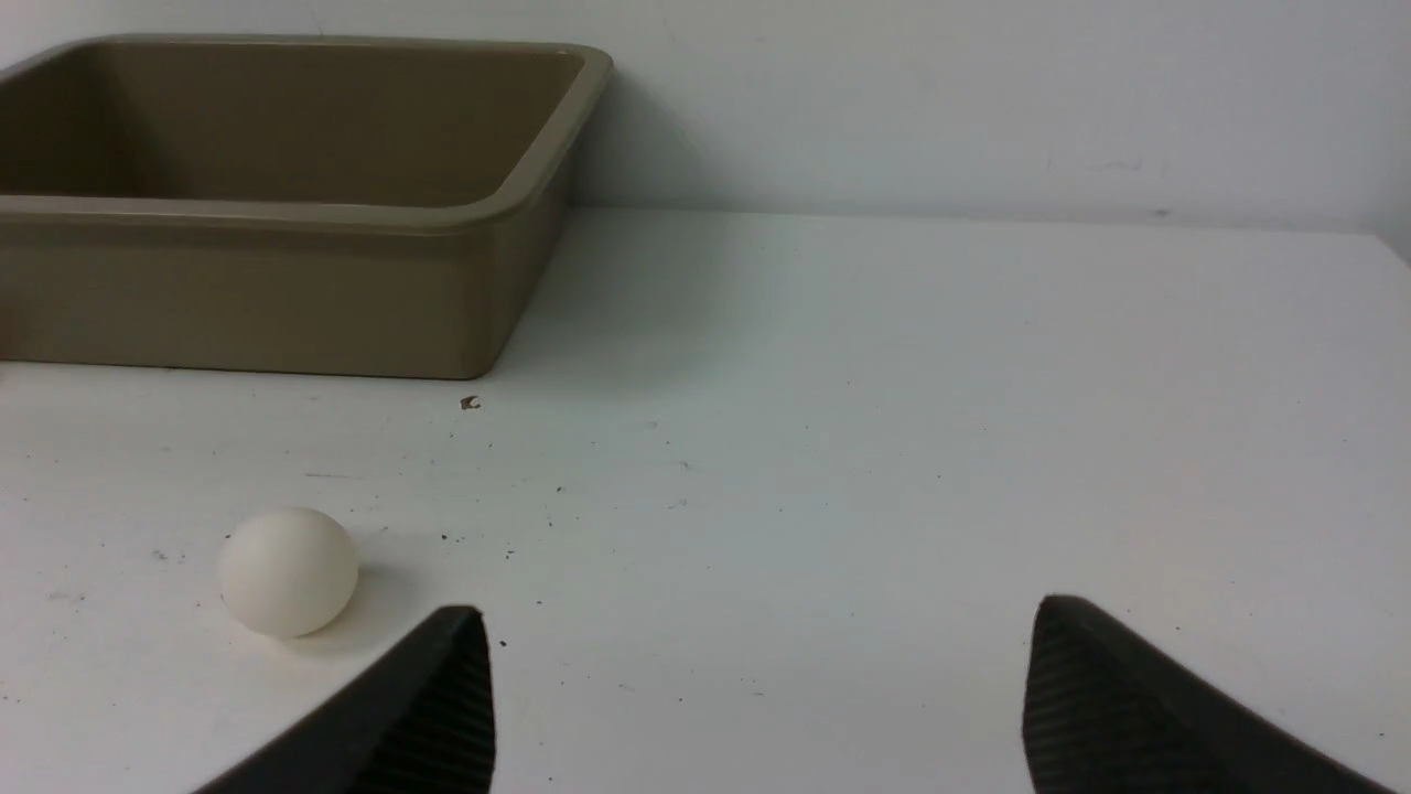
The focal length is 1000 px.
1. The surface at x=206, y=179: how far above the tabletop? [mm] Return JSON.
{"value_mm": 15}
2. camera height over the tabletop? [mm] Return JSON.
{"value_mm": 246}
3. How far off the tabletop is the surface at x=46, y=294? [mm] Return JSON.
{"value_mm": 44}
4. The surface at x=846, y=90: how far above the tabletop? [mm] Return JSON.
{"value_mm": 70}
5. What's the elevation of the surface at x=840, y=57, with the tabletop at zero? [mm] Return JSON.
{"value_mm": 87}
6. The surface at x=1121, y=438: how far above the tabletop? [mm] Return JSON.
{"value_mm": 0}
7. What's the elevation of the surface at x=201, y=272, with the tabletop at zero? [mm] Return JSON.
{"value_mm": 59}
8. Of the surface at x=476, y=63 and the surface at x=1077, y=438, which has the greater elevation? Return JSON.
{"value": "surface at x=476, y=63"}
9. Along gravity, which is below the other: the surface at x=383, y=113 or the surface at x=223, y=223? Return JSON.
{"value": "surface at x=383, y=113"}
